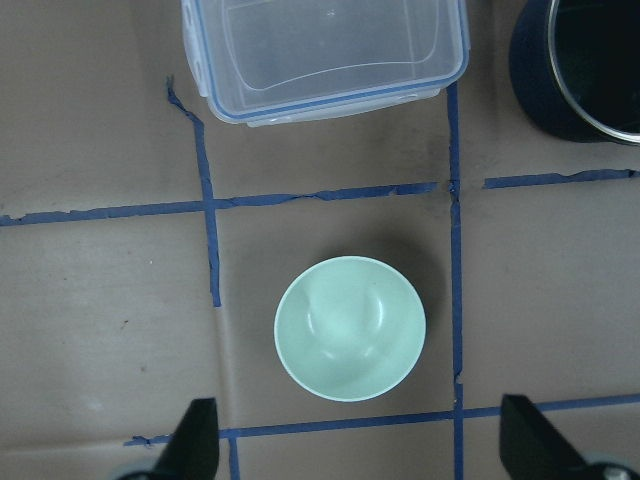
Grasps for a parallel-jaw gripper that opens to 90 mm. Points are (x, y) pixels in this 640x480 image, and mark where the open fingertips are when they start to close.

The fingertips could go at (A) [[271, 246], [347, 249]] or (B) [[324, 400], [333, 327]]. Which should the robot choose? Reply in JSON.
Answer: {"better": "B", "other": "finger_hits_object"}

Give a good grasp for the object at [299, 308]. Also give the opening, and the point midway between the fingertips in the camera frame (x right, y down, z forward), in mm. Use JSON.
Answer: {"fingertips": [[267, 337], [329, 323]], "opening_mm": 60, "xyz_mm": [-26, 89, 438]}

